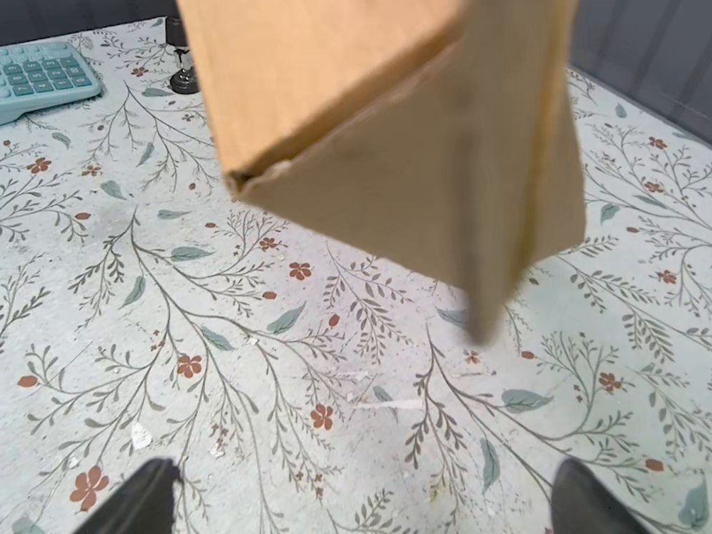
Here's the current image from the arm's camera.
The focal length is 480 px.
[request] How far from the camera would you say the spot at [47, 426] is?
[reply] 27.9 cm.
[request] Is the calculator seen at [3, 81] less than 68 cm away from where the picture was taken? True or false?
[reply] True.
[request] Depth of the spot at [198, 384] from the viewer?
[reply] 29.8 cm.
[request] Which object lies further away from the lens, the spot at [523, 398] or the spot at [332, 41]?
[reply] The spot at [523, 398].
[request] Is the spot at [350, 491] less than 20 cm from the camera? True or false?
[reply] False.
